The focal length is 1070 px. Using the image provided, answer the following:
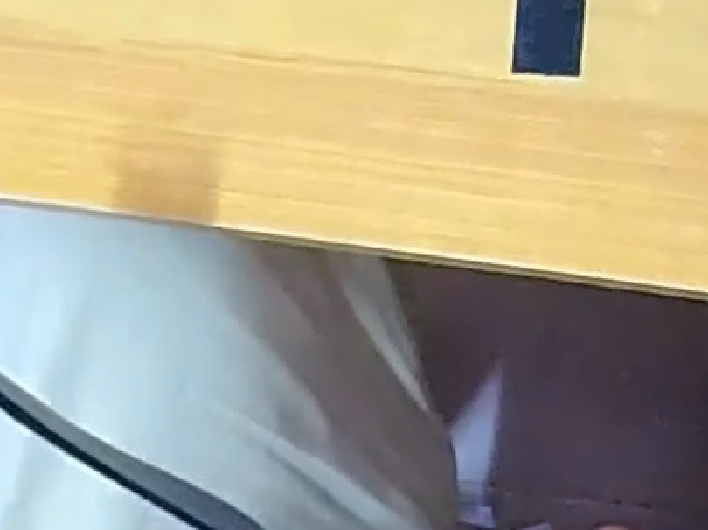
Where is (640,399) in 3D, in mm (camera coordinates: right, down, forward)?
(217, 102, 792)

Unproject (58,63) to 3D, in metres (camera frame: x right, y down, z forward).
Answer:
(-0.085, -0.058, 0.327)

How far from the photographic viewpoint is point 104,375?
1.109 ft

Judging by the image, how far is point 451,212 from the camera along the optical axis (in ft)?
1.001

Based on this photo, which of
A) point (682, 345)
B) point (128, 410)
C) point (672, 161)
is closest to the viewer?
point (672, 161)

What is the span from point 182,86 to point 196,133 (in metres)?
0.015

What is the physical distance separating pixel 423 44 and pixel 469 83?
0.059ft

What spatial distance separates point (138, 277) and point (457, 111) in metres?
0.112

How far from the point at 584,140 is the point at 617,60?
0.99 inches

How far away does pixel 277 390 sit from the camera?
1.149 ft

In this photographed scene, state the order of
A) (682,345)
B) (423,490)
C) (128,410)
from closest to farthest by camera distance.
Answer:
(128,410) < (423,490) < (682,345)

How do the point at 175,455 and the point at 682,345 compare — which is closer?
the point at 175,455

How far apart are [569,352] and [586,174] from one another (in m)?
0.522

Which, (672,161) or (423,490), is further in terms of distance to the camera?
(423,490)

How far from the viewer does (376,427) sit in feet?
1.289

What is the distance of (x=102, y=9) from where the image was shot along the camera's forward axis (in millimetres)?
329

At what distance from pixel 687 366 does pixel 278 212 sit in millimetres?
549

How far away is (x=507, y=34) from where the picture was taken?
0.309m

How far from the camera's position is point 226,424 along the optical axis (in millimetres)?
345

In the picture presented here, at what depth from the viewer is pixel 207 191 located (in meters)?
0.314

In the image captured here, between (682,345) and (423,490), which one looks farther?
(682,345)

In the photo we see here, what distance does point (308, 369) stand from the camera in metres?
0.371

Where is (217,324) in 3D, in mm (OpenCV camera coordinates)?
(-42, 19, 345)
